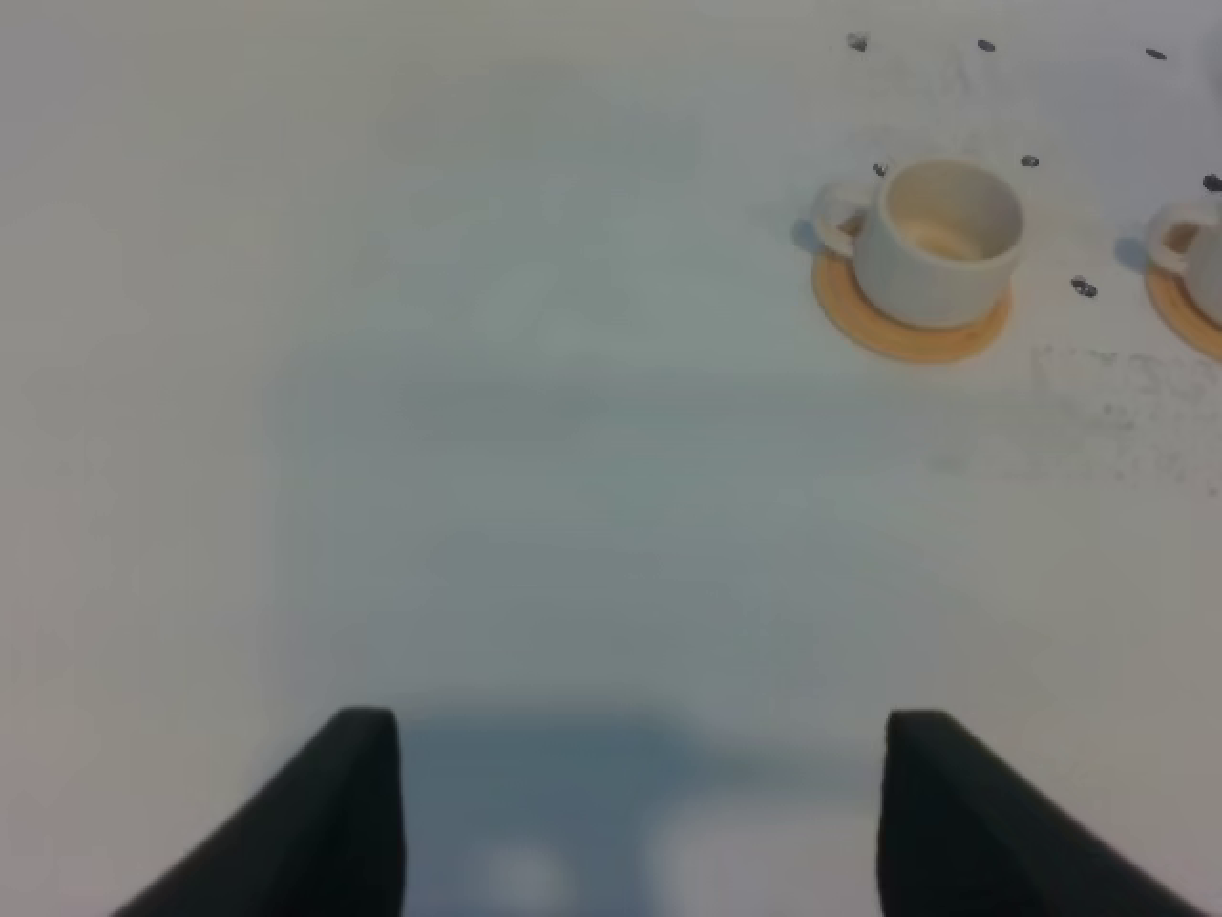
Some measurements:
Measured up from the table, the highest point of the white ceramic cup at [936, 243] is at 5 cm.
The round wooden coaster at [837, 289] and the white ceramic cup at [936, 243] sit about 4 cm from each other.
